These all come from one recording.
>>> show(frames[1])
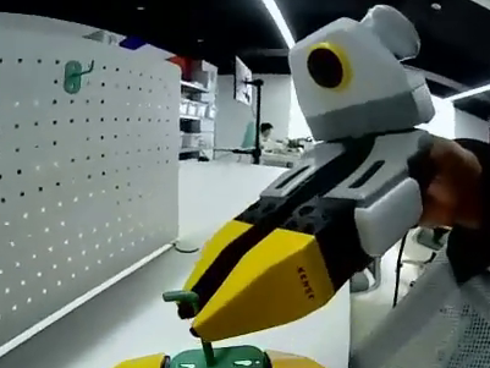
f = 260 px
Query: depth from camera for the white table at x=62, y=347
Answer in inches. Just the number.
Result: 7.9
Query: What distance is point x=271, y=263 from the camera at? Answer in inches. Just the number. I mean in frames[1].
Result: 3.0
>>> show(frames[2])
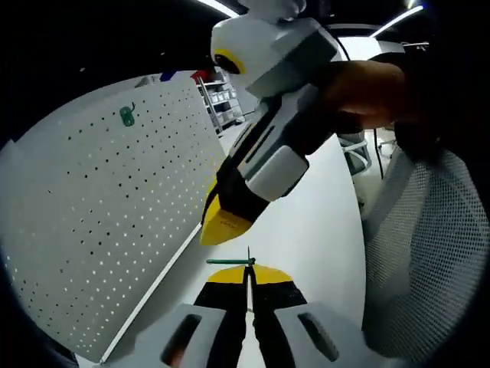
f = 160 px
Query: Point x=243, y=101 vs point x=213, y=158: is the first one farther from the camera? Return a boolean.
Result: true
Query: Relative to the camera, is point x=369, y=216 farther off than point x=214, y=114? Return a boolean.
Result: false
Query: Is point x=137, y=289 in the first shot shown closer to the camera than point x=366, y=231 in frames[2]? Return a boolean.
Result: false
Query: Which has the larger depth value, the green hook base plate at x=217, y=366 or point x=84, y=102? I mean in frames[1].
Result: point x=84, y=102
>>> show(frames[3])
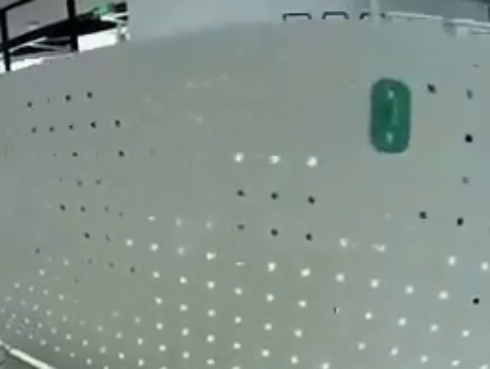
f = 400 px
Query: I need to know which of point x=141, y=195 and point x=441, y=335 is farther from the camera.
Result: point x=141, y=195
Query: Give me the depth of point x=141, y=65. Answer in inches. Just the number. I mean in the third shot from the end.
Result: 14.4
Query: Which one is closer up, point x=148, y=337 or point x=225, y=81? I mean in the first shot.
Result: point x=148, y=337
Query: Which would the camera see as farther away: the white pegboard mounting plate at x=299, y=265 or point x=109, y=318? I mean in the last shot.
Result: point x=109, y=318
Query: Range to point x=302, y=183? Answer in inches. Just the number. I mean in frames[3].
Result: 10.6
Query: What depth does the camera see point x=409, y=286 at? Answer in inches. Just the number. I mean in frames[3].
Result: 10.1
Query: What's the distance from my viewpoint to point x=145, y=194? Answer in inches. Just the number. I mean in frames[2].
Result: 10.8
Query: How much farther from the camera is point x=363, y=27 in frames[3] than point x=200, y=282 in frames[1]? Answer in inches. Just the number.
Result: 5.4
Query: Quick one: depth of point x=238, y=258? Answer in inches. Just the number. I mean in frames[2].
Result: 10.9
